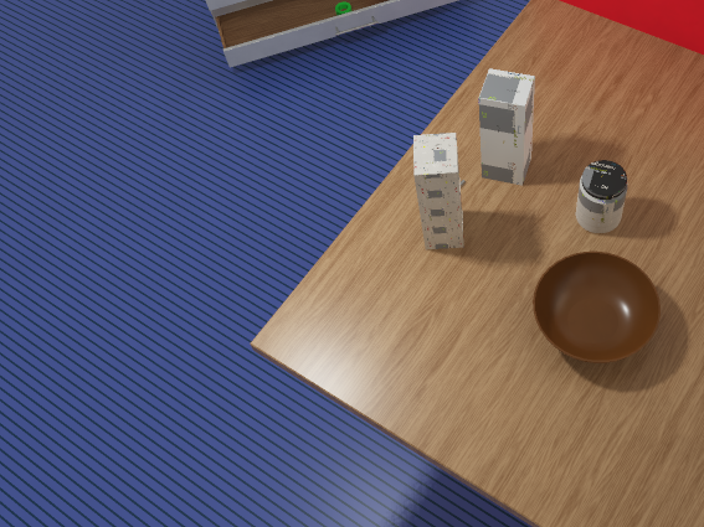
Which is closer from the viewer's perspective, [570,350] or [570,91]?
[570,350]

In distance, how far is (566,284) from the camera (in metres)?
1.33

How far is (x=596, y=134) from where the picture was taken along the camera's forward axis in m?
1.49

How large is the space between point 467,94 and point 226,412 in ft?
3.52

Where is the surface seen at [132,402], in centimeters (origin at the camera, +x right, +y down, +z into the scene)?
(-57.2, 36.4, 225.0)

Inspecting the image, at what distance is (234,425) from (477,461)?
1.07m

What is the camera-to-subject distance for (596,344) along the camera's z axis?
128.4 centimetres

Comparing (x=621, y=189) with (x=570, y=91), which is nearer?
(x=621, y=189)

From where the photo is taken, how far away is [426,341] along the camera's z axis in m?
1.34

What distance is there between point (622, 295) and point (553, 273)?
11.7 cm

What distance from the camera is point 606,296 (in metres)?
1.32

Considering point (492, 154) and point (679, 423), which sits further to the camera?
point (492, 154)

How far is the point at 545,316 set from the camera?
51.13 inches

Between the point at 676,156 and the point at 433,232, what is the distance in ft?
1.51

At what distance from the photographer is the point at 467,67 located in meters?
2.67

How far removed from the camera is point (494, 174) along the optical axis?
146.0 cm

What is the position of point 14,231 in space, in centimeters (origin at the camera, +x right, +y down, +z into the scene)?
(-100.7, -9.6, 260.5)
